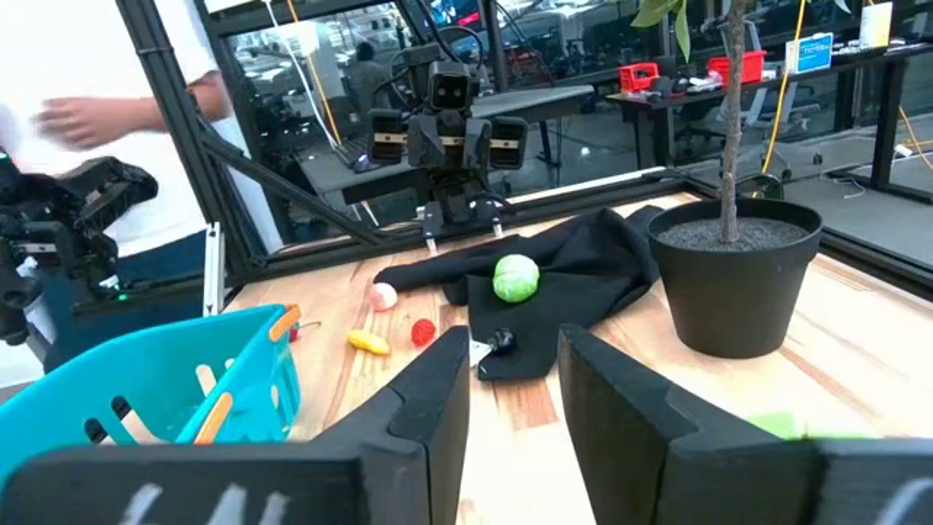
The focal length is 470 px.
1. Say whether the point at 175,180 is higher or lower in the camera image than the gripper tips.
The point at 175,180 is higher in the camera image.
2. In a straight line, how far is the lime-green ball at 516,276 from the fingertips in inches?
The lime-green ball at 516,276 is 15.5 inches away.
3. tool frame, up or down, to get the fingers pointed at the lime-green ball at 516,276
The gripper should go down.
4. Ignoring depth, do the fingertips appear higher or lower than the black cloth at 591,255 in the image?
In the image, the fingertips appear lower than the black cloth at 591,255.
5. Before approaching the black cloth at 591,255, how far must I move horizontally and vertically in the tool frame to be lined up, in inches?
Shift 4.7 inches right and 4.9 inches down.
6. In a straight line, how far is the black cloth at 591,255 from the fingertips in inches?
The black cloth at 591,255 is 17.5 inches away.
